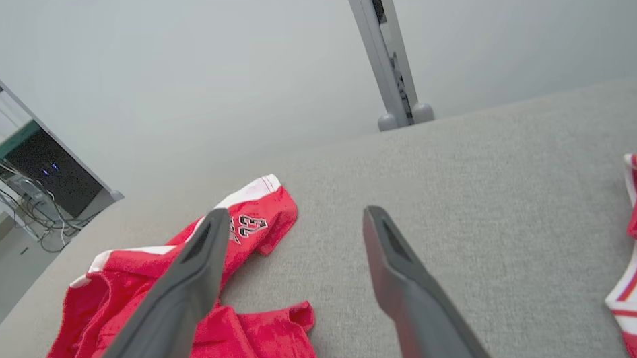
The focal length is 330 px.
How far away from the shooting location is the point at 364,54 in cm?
66.0

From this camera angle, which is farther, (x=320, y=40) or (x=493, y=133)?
(x=320, y=40)

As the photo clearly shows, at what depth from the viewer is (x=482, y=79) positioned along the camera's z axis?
2.140ft

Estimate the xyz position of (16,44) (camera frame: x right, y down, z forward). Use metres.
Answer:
(-0.753, -0.339, 0.758)

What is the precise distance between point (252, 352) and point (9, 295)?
1597mm

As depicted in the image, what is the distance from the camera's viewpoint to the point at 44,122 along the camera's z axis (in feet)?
3.037

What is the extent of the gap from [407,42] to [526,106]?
1.074ft

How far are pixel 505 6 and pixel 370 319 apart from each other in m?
0.569

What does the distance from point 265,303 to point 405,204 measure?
0.160m

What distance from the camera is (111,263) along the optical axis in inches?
14.31

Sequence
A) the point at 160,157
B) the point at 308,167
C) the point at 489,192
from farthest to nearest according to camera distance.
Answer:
the point at 160,157 > the point at 308,167 > the point at 489,192

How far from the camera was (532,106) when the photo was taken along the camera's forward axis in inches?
14.36

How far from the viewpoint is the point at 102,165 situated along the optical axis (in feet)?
3.343

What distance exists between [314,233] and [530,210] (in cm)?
18.5

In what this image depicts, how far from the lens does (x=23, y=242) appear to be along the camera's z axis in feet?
5.072

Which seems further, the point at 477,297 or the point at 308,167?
the point at 308,167

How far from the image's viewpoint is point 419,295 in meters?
0.076

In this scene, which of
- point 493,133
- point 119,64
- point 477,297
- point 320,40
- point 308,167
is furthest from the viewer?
point 119,64

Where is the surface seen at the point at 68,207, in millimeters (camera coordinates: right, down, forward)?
(-1144, 130, 1414)

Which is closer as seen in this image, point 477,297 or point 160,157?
point 477,297

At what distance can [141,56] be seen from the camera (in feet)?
2.419

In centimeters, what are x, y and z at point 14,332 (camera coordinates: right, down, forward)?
(-49.1, 24.8, 47.7)

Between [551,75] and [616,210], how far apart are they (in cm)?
48.8
